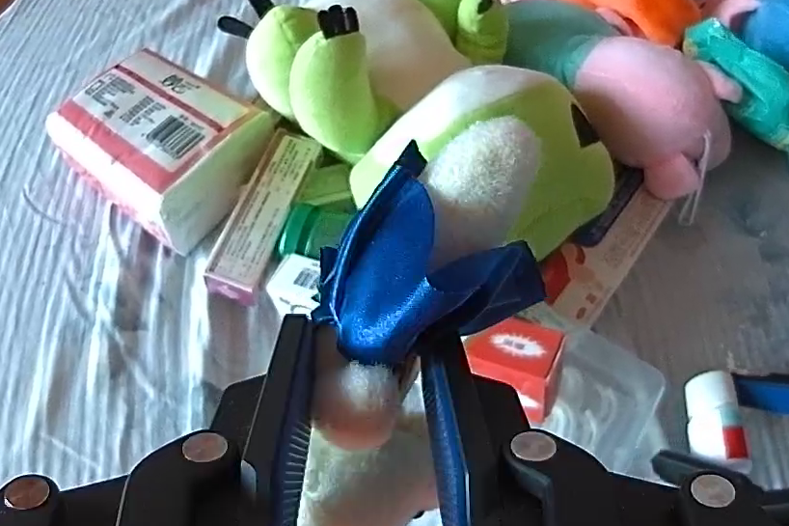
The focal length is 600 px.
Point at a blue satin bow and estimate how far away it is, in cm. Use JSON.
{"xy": [379, 295], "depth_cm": 9.6}
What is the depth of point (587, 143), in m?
0.28
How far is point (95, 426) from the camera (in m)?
0.26
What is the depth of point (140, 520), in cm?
6.1
